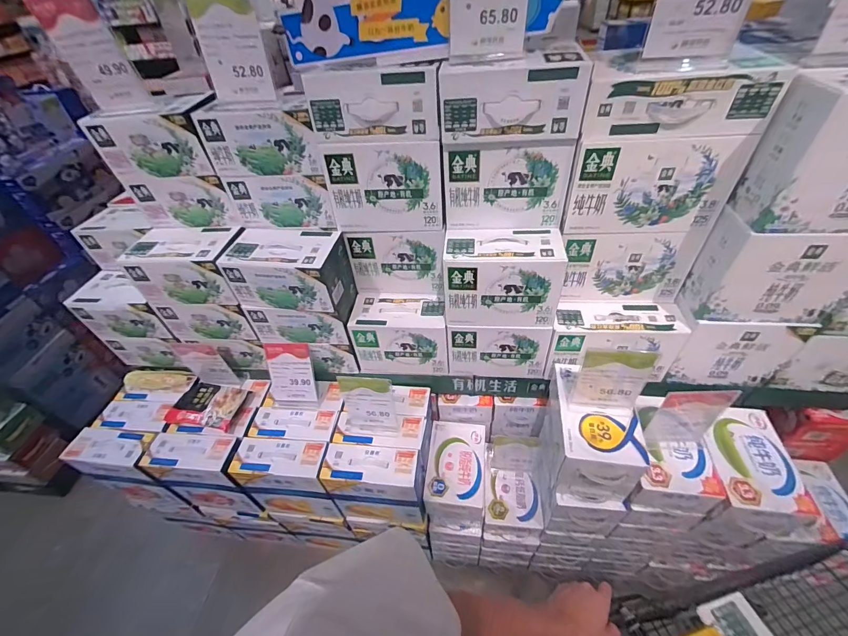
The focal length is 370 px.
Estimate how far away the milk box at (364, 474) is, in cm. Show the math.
Endpoints: (321, 468), (422, 478)
True size ~ 31.8 cm
Apparent size = sqrt((422 - 321)**2 + (478 - 468)**2) = 101 px
Distance = focal length * true size / apparent size = 370 * 31.8 / 101 = 116.5 cm
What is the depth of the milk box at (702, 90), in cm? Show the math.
Endpoints: (588, 94), (789, 86)
True size ~ 42.6 cm
Apparent size = sqrt((789 - 588)**2 + (94 - 86)**2) = 201 px
Distance = focal length * true size / apparent size = 370 * 42.6 / 201 = 78.4 cm
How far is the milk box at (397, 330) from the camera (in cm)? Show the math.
Endpoints: (348, 334), (446, 334)
True size ~ 32.0 cm
Apparent size = 446 - 348 = 98 px
Distance = focal length * true size / apparent size = 370 * 32.0 / 98 = 120.8 cm
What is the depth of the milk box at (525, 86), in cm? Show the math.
Endpoints: (438, 93), (588, 88)
True size ~ 32.7 cm
Apparent size = sqrt((588 - 438)**2 + (93 - 88)**2) = 150 px
Distance = focal length * true size / apparent size = 370 * 32.7 / 150 = 80.7 cm
